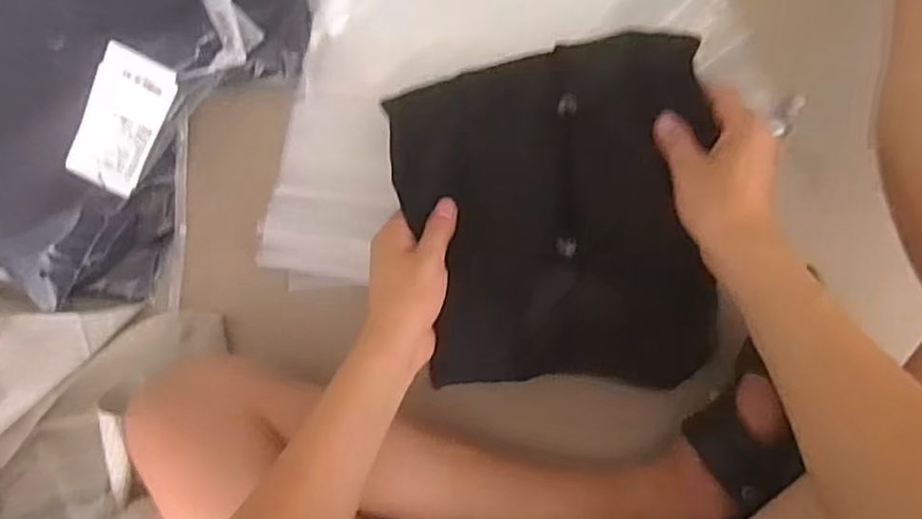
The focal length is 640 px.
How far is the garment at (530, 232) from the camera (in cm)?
53.6
